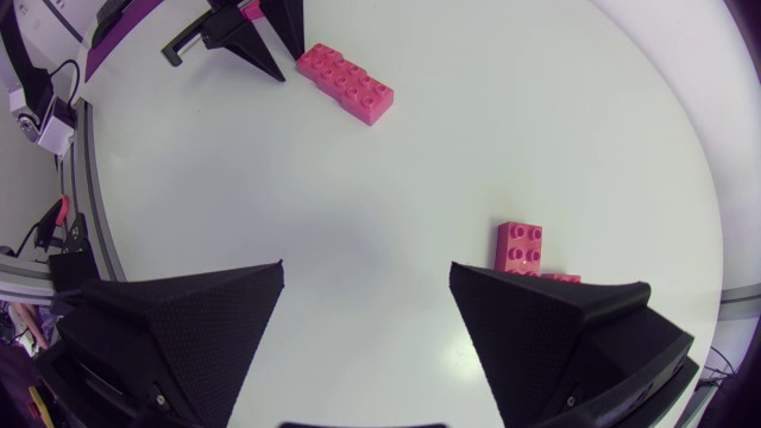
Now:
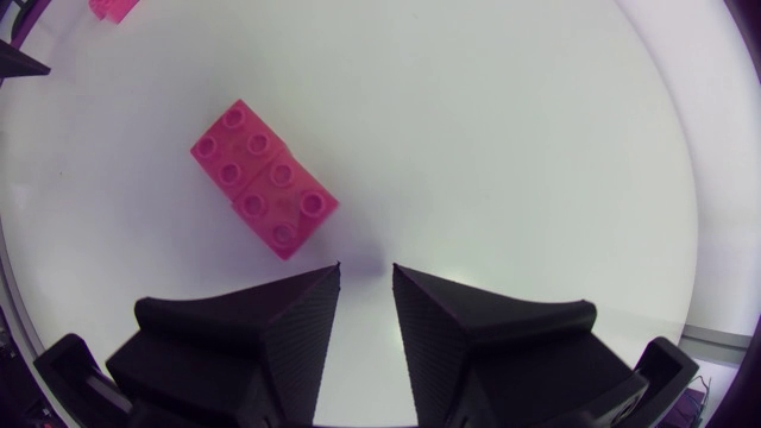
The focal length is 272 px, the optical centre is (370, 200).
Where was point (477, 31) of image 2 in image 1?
[469, 35]
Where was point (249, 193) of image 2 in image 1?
[357, 93]
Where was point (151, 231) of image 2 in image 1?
[284, 129]
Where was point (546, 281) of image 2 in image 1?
[537, 166]
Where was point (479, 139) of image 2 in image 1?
[473, 85]
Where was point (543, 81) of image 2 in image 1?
[515, 57]
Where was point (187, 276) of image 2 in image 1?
[307, 150]
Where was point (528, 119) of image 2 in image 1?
[505, 76]
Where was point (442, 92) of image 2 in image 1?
[450, 64]
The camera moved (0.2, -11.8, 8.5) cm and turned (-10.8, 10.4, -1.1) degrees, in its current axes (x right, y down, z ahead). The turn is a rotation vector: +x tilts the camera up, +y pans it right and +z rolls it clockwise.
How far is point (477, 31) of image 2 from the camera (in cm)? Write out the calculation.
In image 1: (469, 35)
Lens distortion: too large to triangulate
Estimated depth ≈ 14.0 cm
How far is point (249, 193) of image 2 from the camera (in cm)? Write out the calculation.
In image 1: (357, 93)
Lens distortion: too large to triangulate
Estimated depth ≈ 9.3 cm
